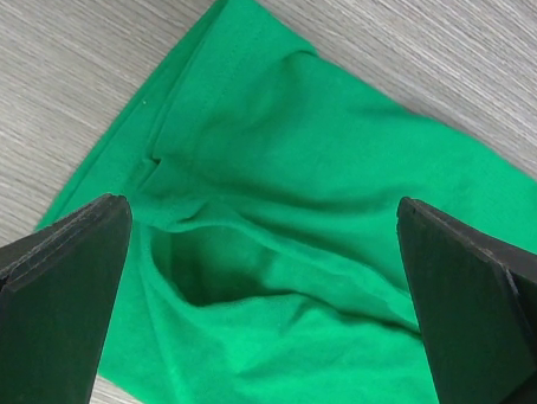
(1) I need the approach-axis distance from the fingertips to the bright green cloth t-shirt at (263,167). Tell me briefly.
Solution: It's 7.0 centimeters.
